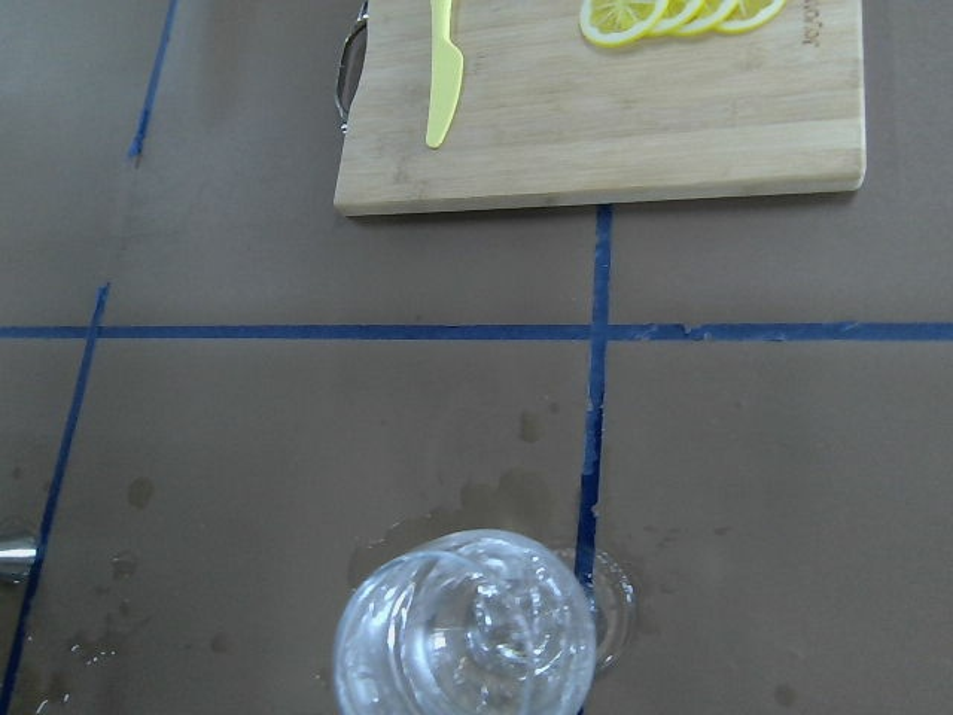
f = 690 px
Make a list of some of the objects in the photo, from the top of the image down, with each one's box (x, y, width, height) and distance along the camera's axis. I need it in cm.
wooden cutting board: [335, 0, 530, 214]; 44.4 cm
yellow plastic knife: [426, 0, 37, 149]; 47.6 cm

